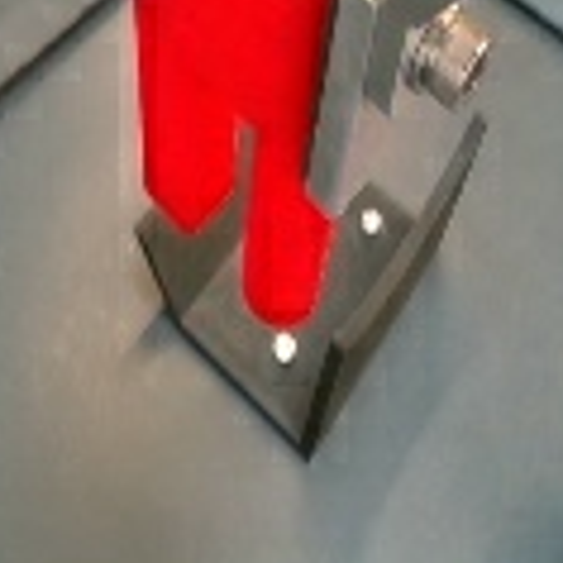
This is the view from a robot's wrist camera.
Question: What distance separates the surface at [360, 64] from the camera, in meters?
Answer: 0.110

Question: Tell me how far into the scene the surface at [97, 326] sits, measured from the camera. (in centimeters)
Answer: 35.4

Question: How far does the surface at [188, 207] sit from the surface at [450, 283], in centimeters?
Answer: 24.2

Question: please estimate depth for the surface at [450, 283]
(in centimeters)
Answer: 39.9

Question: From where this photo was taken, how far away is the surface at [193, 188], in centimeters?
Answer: 17.8

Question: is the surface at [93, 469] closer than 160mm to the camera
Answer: No.

